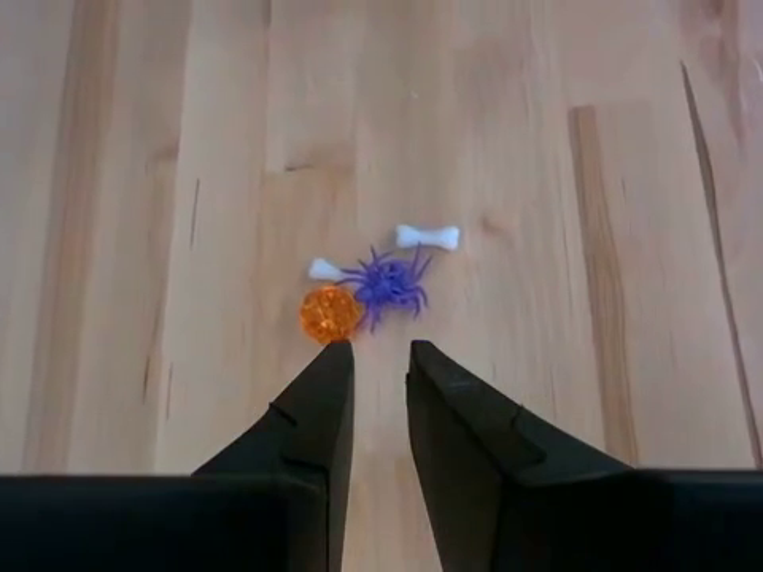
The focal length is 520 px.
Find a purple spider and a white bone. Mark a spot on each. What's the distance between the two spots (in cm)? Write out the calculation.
Purple spider: at (387, 278), depth ≈ 20.5 cm
White bone: at (433, 237), depth ≈ 20.7 cm
Difference in the image plane ≈ 2.5 cm
Depth difference = 20.7 - 20.5 = 0.2 cm
Total distance = sqrt(difference in the image plane^2 + depth difference^2) = sqrt(2.5^2 + 0.2^2) = 2.5 cm
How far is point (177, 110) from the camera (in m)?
0.259
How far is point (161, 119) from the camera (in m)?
0.260
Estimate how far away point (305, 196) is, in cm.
22.9
